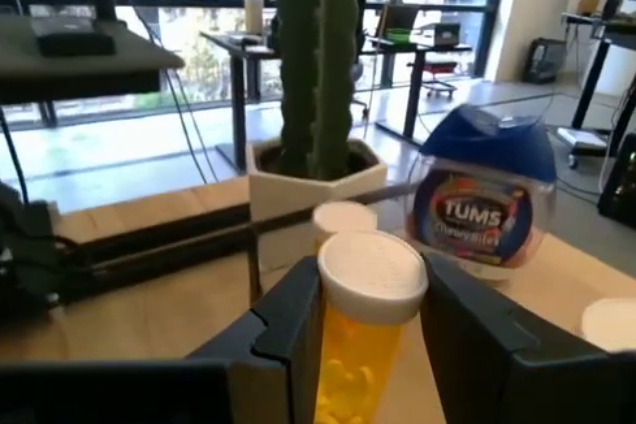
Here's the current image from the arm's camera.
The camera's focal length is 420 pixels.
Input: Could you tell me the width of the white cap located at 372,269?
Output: 2.4 cm.
